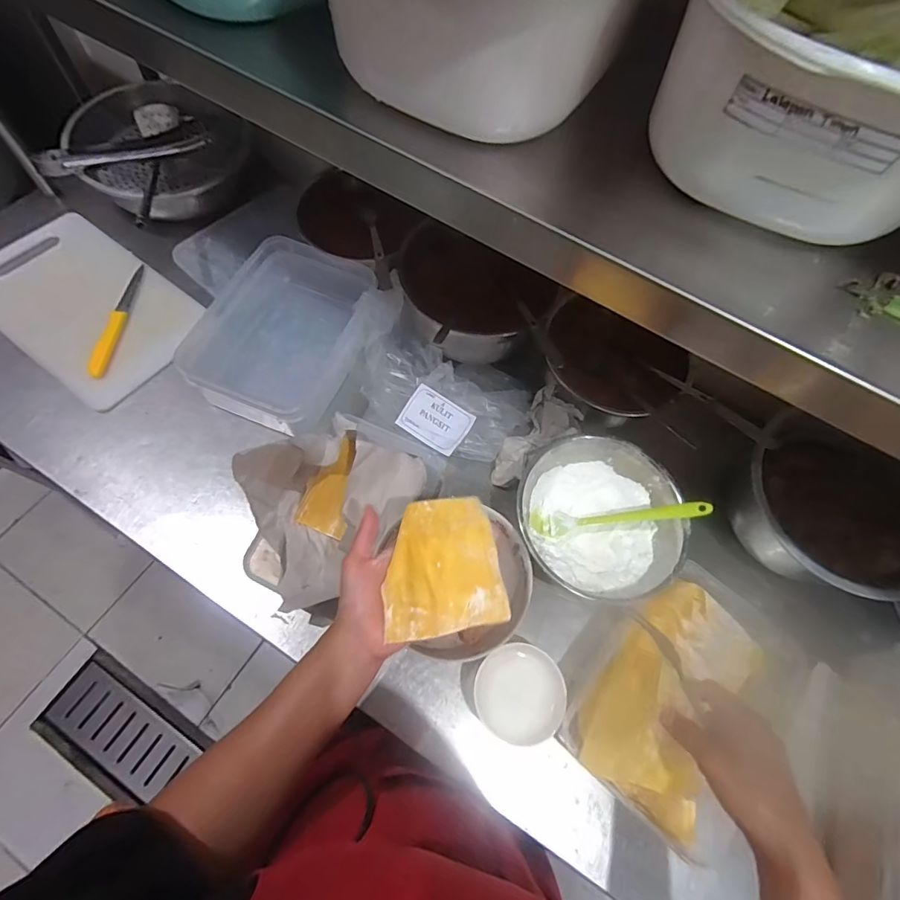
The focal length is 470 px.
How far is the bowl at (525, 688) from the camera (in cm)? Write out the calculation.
Edge pixels: (519, 642), (519, 746)
Actual size ≈ 10.8 cm
Size in the image = 746 − 642 = 104 px
Depth = focal length × actual size / size in the image = 470 × 10.8 / 104 = 48.8 cm
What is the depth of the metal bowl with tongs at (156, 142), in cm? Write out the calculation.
Edge pixels: (71, 114), (235, 193)
Actual size ≈ 27.3 cm
Size in the image = √((235 − 71)² + (193 − 114)²) = 182 px
Depth = focal length × actual size / size in the image = 470 × 27.3 / 182 = 70.5 cm
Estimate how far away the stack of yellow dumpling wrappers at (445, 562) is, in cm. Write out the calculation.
Edge pixels: (443, 498), (443, 637)
Actual size ≈ 12.5 cm
Size in the image = 637 − 498 = 139 px
Depth = focal length × actual size / size in the image = 470 × 12.5 / 139 = 42.3 cm
